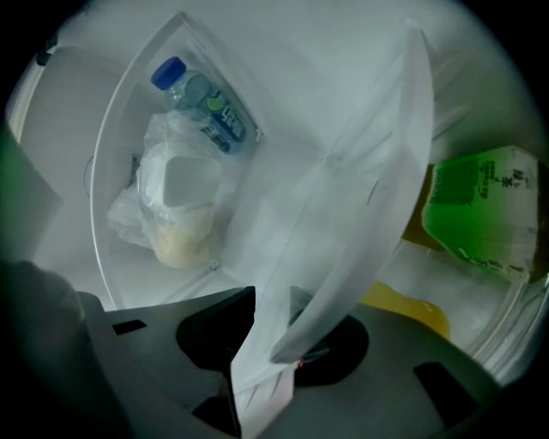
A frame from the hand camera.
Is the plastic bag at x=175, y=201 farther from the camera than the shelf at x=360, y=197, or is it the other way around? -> shelf
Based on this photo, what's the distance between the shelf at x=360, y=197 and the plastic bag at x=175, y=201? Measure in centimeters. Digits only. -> 34.9
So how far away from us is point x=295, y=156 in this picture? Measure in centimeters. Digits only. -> 28.5
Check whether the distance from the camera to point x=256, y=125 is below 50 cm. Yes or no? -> yes
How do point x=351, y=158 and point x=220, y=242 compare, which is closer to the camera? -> point x=351, y=158
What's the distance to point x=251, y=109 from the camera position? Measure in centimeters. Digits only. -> 18.3
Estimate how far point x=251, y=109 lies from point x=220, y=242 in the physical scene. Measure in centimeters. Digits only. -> 31.4
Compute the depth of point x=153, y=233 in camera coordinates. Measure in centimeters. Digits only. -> 18.6
